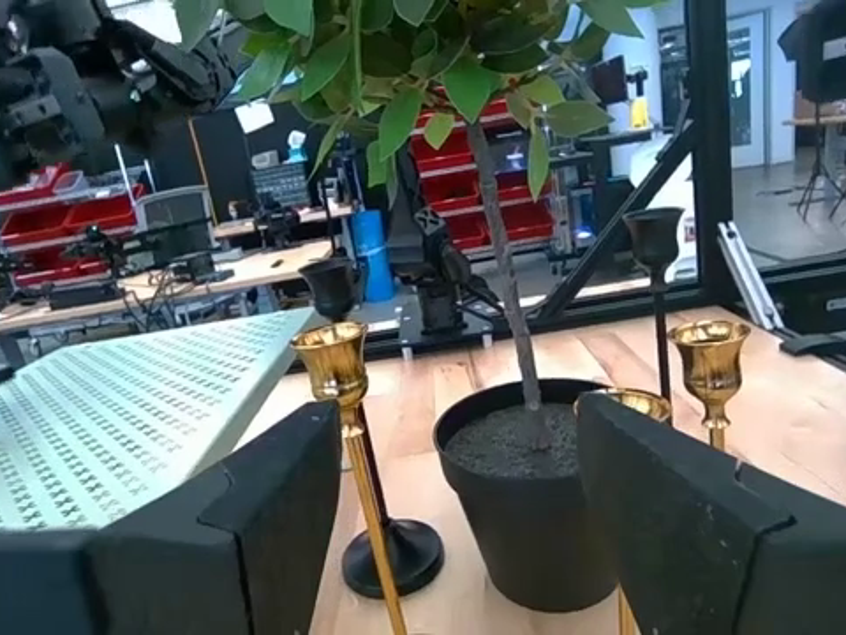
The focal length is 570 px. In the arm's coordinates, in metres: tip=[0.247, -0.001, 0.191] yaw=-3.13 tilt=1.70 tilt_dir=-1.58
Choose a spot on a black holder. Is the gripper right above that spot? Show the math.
Black holder: pixel (651, 223)
Where the gripper would land: below the picture
Error right in the picture ≈ 0.122 m
Error up in the picture ≈ 0.214 m
Picture right, in the arm's axes = (cos(yaw), sin(yaw)) = (cos(-3.13), sin(-3.13)) = (-1.000, -0.012)
Picture up, in the arm's axes = (-sin(yaw), cos(yaw)) = (0.012, -1.000)
Move = error right × picture right + error up × picture up = 0.122 × (-1.000, -0.012) + 0.214 × (0.012, -1.000) = (-0.119, -0.215) m
Target = tip + move = (0.247, -0.001) + (-0.119, -0.215) = (0.128, -0.216) m
Length of the move = √((-0.119)² + (-0.215)²) = 0.246 m
Lined up (within 0.02 m)? 0.246 ≥ 0.02, so no
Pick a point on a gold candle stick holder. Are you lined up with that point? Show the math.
Gold candle stick holder: pixel (707, 341)
Where the gripper would land: below the picture
Error right in the picture ≈ 0.112 m
Error up in the picture ≈ 0.135 m
Picture right, in the arm's axes = (cos(yaw), sin(yaw)) = (cos(-3.13), sin(-3.13)) = (-1.000, -0.012)
Picture up, in the arm's axes = (-sin(yaw), cos(yaw)) = (0.012, -1.000)
Move = error right × picture right + error up × picture up = 0.112 × (-1.000, -0.012) + 0.135 × (0.012, -1.000) = (-0.110, -0.136) m
Target = tip + move = (0.247, -0.001) + (-0.110, -0.136) = (0.137, -0.137) m
Length of the move = √((-0.110)² + (-0.136)²) = 0.175 m
Lined up (within 0.02 m)? 0.175 ≥ 0.02, so no
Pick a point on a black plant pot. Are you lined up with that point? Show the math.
Black plant pot: pixel (531, 519)
Where the gripper would land: below the picture
Error right in the picture ≈ 0.030 m
Error up in the picture ≈ 0.155 m
Picture right, in the arm's axes = (cos(yaw), sin(yaw)) = (cos(-3.13), sin(-3.13)) = (-1.000, -0.012)
Picture up, in the arm's axes = (-sin(yaw), cos(yaw)) = (0.012, -1.000)
Move = error right × picture right + error up × picture up = 0.030 × (-1.000, -0.012) + 0.155 × (0.012, -1.000) = (-0.028, -0.155) m
Target = tip + move = (0.247, -0.001) + (-0.028, -0.155) = (0.219, -0.156) m
Length of the move = √((-0.028)² + (-0.155)²) = 0.158 m
Lined up (within 0.02 m)? 0.158 ≥ 0.02, so no
